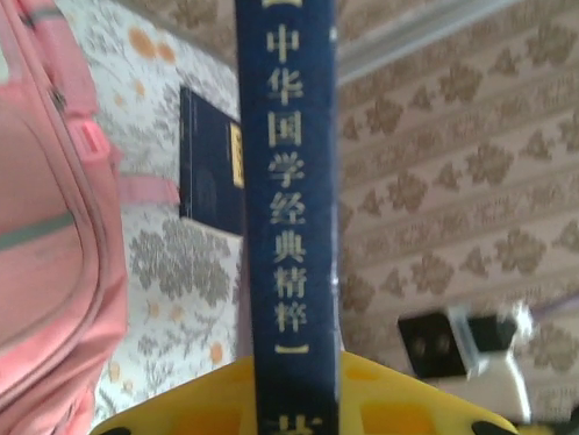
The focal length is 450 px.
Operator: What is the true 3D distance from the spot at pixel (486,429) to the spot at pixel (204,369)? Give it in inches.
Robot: approximately 16.8 in
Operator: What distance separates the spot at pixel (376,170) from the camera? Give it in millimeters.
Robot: approximately 783 mm
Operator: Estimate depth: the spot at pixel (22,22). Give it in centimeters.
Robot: approximately 32.8 cm
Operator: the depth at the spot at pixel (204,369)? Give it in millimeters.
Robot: approximately 456 mm
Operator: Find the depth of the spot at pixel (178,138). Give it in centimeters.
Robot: approximately 53.2 cm
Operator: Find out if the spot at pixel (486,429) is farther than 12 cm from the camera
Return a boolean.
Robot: false
